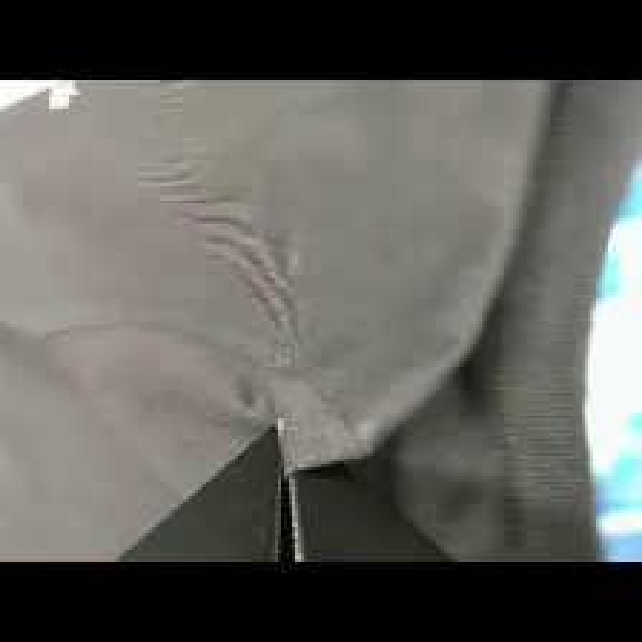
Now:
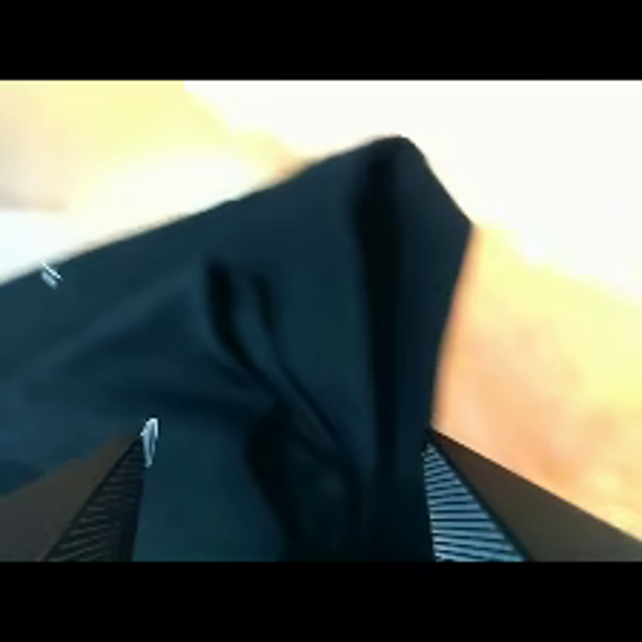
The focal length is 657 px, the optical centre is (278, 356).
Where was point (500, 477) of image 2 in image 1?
on the gripper
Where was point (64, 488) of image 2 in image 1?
on the gripper
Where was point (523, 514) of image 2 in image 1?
on the gripper
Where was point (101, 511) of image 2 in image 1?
on the gripper
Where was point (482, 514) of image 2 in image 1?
on the gripper
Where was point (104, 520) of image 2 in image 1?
on the gripper
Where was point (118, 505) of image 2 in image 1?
on the gripper
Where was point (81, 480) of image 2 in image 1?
on the gripper
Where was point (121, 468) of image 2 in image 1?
on the gripper
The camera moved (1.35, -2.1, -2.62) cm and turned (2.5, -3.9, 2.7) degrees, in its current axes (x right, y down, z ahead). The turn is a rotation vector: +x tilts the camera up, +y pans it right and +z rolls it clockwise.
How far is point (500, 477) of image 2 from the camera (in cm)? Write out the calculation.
Same point in image 1: it moves with the camera, so can't triangulate
Estimated depth ≈ 15.9 cm
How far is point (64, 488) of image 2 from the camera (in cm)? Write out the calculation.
Same point in image 1: it moves with the camera, so can't triangulate
Estimated depth ≈ 15.1 cm
